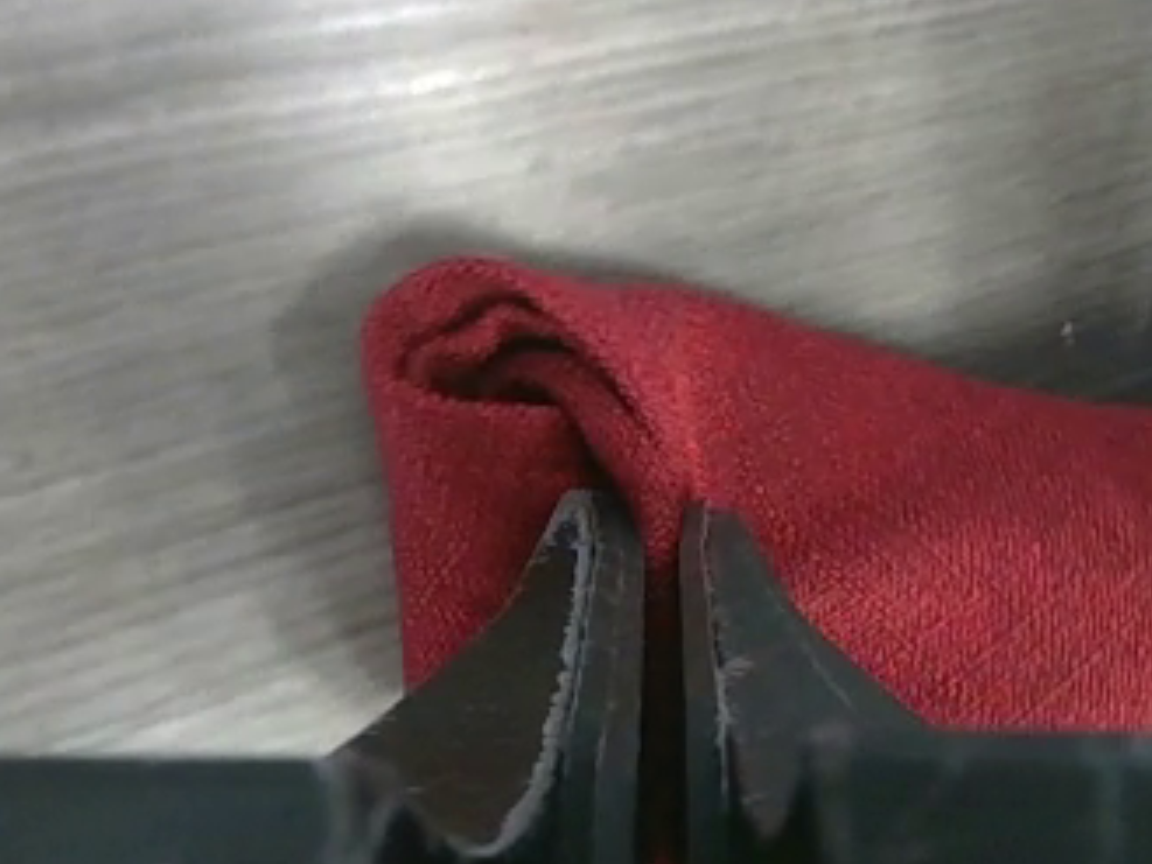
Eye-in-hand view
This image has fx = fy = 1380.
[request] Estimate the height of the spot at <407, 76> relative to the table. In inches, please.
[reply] The spot at <407, 76> is 0.0 in above the table.
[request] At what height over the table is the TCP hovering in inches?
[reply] The tool tip's height over the table is 0.8 in.
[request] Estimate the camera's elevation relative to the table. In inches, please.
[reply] The camera is 5.4 in above the table.
